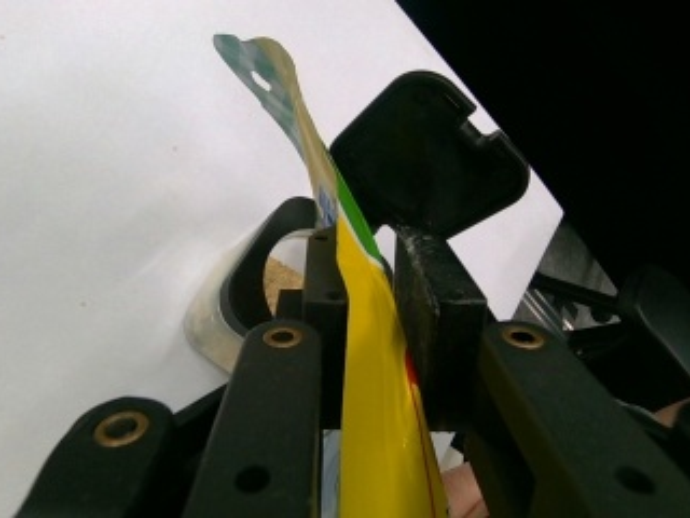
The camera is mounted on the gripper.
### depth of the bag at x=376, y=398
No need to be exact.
approx. 79 mm

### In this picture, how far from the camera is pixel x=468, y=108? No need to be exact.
approx. 186 mm

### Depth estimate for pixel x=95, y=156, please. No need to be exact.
approx. 258 mm

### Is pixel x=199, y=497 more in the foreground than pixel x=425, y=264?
yes

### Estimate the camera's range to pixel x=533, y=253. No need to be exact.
approx. 448 mm

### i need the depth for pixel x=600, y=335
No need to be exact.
approx. 1476 mm

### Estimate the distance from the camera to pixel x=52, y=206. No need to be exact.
approx. 239 mm

